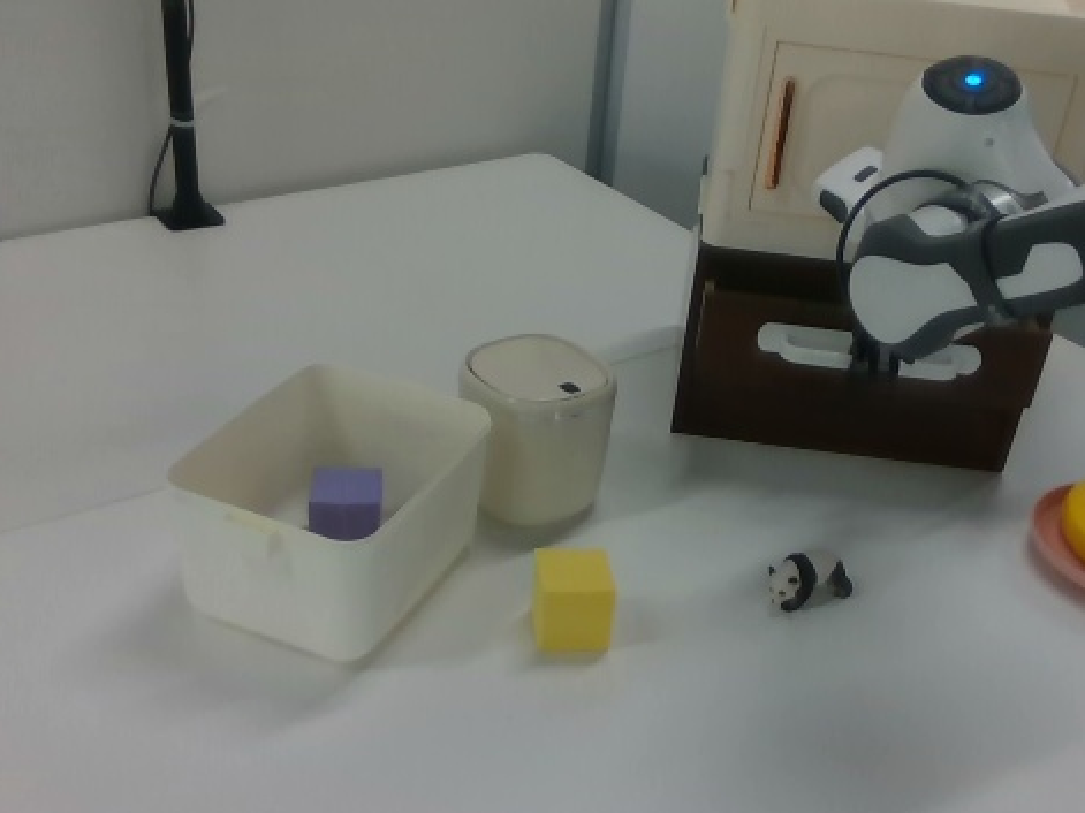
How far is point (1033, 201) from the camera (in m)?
0.973
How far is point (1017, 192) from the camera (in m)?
0.975
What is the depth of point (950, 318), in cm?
93.7
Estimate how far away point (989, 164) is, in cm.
98.4
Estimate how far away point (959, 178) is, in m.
1.010
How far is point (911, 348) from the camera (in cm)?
98.8
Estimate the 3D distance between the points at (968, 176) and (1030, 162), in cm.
4.6
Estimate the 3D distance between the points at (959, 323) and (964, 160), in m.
0.139
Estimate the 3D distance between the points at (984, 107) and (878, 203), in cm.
13.1
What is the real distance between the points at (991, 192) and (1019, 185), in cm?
1.9
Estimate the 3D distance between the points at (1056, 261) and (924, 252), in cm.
11.0
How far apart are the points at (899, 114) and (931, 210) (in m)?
0.090
